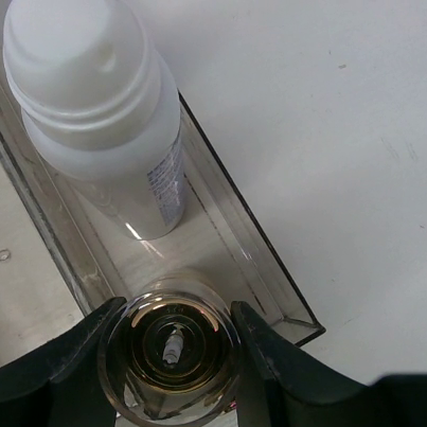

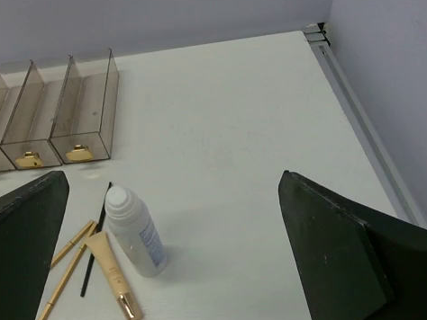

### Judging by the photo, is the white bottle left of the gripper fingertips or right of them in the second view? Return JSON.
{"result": "left"}

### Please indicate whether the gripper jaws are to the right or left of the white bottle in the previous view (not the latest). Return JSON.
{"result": "right"}

